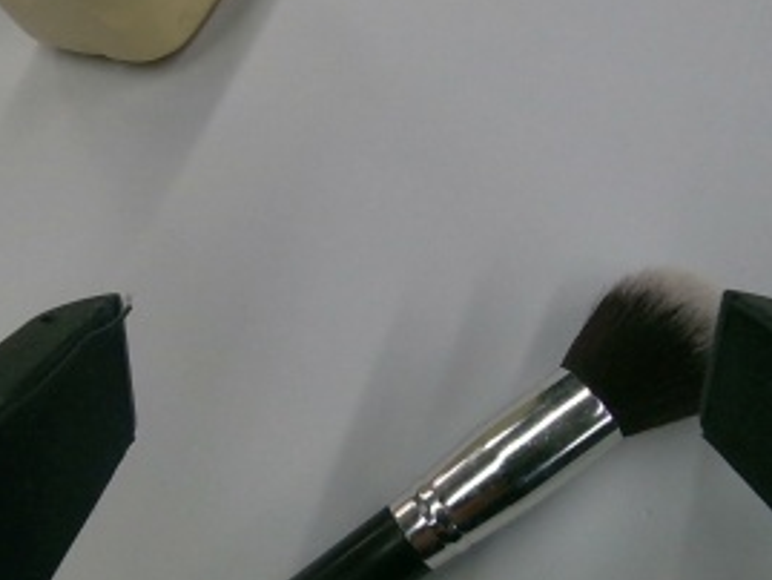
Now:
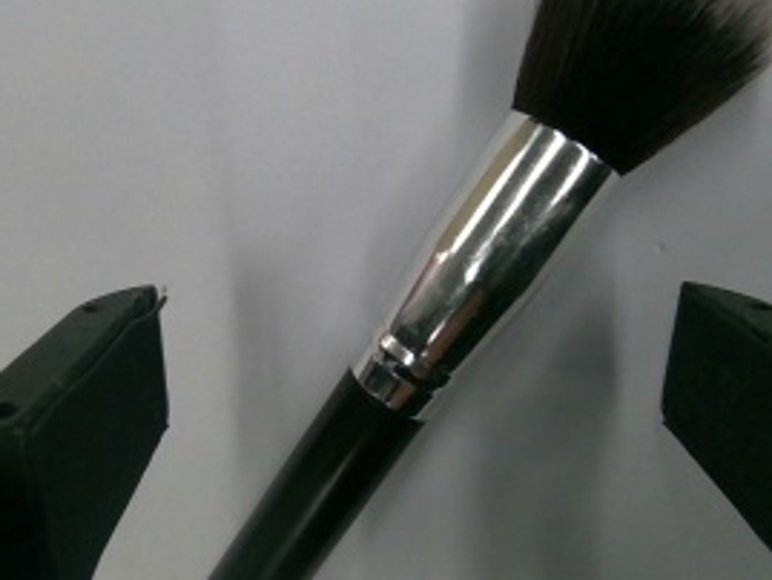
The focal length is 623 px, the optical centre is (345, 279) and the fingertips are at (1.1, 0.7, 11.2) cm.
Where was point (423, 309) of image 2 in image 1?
[459, 476]
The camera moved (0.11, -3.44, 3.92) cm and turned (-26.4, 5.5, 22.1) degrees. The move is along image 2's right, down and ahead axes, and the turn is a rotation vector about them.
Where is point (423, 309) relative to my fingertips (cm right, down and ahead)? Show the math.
In image 1: (459, 476)
Lens distortion: small
Without the rotation = (459, 476) rotated by (26.4, -5.5, -22.1) degrees = (405, 144)
Parallax in y = 144 - 309 = -165 px
Pixels from centre = 144 - 279 = -135 px
Depth = (focal length * move down - pixels from centre * move ahead) / parallax = (623 * (-3.44) - (-135) * 3.92) / (-165) = (-2143.12 - (-529.2)) / (-165) = -1613.92 / (-165) = 9.8 cm
Right of the camera = (x - centre x) * depth / focal length = (423 - 345) * 9.8 / 623 = 1.2 cm
Down from the camera = (y - centre y) * depth / focal length = (309 - 279) * 9.8 / 623 = 0.5 cm
From the fingertips = (right, down, depth) - fingertips = (1.2, 0.5, 9.8) - (1.1, 0.7, 11.2) = (0.1, -0.2, -1.4) cm
Between the fingers? yes
